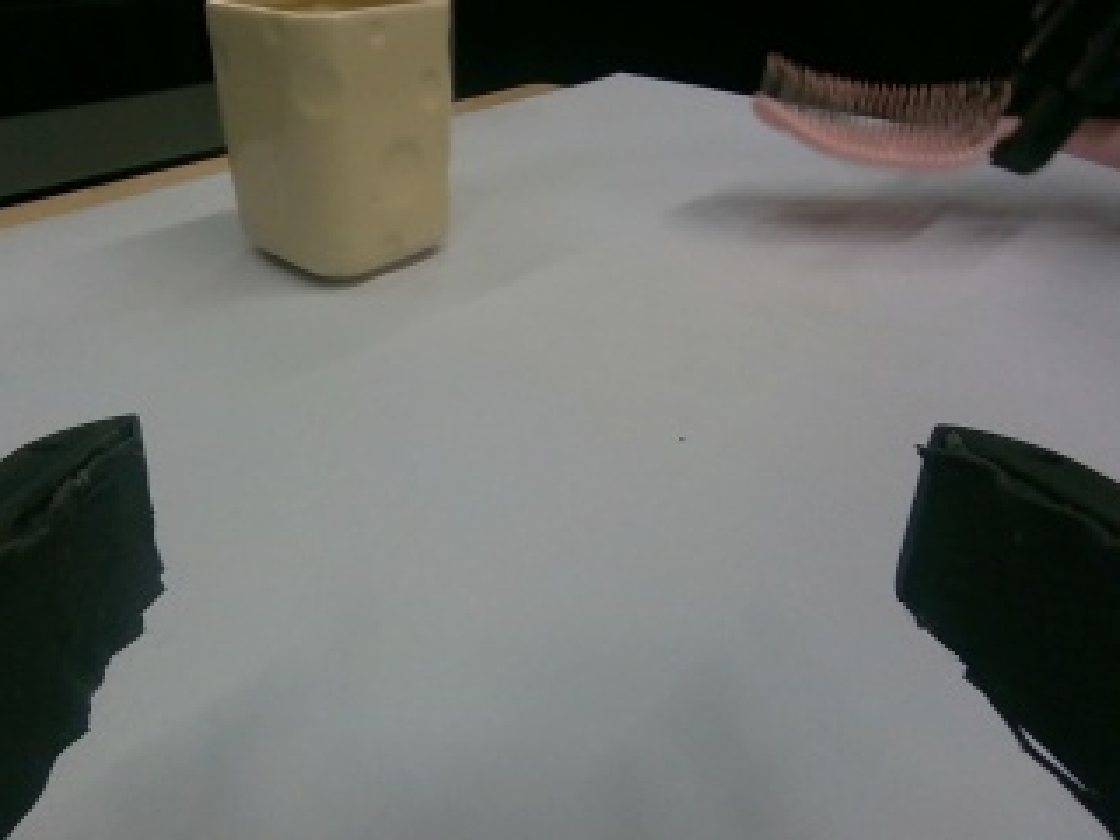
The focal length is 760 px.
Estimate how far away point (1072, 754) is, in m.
0.068
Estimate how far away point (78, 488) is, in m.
0.074
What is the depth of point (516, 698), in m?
0.173
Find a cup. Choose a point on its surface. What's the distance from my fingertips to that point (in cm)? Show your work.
Where the fingertips would meet: at (520, 471), depth ≈ 11.4 cm
Cup: at (334, 64), depth ≈ 29.2 cm
Forward = object depth − fingertip depth = 29.2 − 11.4 = 17.8 cm
Right of the fingertips ≈ -5.6 cm
Down from the fingertips ≈ -14.5 cm
Distance = √(forward² + right² + down²) = √(17.8² + (-5.6)² + (-14.5)²) = 23.6 cm
